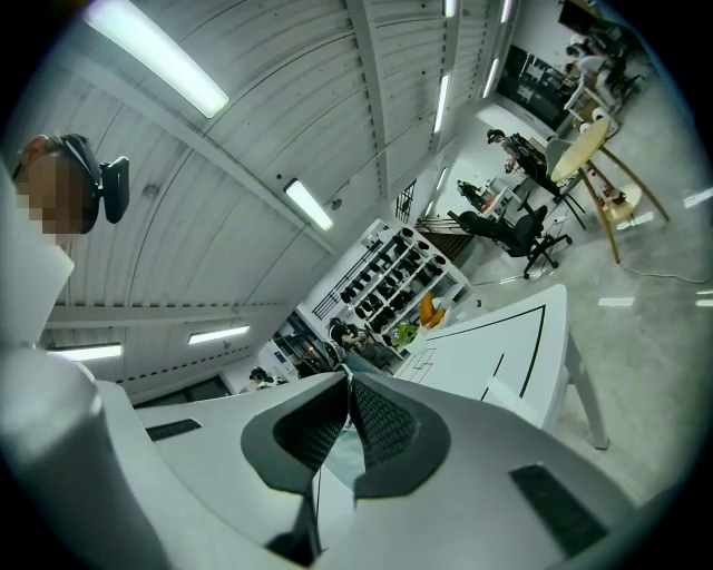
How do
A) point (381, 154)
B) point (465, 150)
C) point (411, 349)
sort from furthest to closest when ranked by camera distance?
point (465, 150), point (381, 154), point (411, 349)

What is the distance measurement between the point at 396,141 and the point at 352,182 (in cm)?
117.9

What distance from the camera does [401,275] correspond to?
3.162m

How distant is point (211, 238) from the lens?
1.568m

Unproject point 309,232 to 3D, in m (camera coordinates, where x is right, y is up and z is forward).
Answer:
(-0.695, 0.955, 2.630)

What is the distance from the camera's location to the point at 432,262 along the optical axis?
304.7 cm

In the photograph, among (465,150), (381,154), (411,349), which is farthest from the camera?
(465,150)

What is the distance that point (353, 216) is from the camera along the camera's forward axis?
12.091 feet

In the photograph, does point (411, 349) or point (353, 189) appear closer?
point (411, 349)

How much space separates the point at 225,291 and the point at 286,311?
6.529ft

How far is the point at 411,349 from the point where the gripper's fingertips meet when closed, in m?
0.606

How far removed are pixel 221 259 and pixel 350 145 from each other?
2427mm

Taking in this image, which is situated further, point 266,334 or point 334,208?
point 266,334

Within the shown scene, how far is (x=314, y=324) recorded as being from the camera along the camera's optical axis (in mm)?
5208

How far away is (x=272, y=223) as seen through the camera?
2156 mm

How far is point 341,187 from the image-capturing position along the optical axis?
2451mm

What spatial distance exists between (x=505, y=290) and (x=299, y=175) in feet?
10.057

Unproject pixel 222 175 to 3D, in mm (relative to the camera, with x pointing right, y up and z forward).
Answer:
(-1237, 1103, 1186)

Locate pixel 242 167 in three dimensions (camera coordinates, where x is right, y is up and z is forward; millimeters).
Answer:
(-992, 1119, 1169)

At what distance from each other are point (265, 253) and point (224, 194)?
1213 millimetres

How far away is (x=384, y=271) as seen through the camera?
326.2 centimetres

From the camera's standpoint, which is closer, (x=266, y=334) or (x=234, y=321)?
(x=234, y=321)

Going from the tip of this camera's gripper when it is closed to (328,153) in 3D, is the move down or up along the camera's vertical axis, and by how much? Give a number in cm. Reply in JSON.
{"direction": "up", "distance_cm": 190.6}

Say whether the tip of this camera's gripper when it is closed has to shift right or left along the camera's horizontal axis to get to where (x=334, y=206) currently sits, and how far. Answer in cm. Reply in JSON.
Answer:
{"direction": "left", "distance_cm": 24.2}

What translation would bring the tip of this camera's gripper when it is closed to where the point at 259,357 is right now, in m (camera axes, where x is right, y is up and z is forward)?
(-2.607, -1.860, 4.127)

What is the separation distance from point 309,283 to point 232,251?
2305 mm

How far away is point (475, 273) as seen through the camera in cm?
307.6
